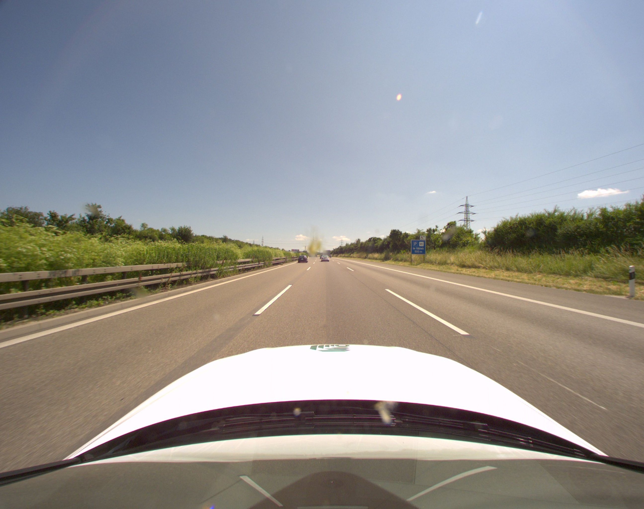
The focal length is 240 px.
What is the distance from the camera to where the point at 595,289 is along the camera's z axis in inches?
378

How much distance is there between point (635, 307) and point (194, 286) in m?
15.4

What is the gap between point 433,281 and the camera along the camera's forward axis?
43.7 ft

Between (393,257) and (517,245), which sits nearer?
(517,245)

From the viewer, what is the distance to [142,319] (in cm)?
592

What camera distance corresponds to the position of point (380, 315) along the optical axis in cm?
601

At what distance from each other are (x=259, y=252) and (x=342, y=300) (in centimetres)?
1822

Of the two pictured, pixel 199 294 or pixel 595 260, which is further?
pixel 595 260

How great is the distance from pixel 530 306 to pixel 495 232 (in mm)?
19548

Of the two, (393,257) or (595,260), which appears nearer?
(595,260)

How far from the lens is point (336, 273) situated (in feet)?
65.0

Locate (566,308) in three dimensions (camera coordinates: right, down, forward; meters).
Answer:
(6.62, 1.51, 6.64)

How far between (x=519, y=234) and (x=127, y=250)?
85.1ft

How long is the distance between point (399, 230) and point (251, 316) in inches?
1921

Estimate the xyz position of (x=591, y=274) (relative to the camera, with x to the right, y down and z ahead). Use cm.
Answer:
(1374, 107, 1249)

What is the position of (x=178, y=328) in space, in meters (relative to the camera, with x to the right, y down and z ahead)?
(-3.15, 1.59, 5.13)

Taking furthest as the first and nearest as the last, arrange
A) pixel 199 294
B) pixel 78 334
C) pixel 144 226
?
pixel 144 226
pixel 199 294
pixel 78 334

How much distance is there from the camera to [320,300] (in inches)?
319

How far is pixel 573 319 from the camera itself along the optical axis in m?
5.47

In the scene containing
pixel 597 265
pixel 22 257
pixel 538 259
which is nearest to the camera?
pixel 22 257

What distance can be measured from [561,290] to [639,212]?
8.50 m

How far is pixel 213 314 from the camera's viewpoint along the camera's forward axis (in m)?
6.40

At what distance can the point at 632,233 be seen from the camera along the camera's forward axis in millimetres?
12757
